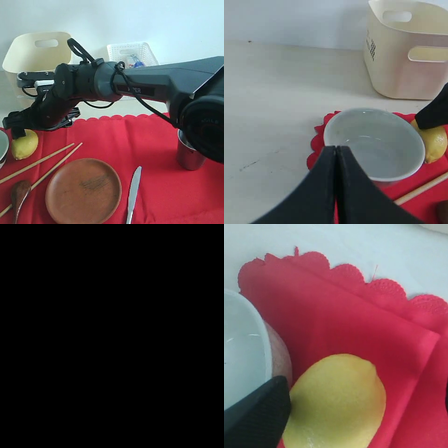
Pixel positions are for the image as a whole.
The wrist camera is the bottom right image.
[request] How far is the oval yellow lemon near 335,404 from my fingertips, in inches? Just the number.
[reply] 0.7
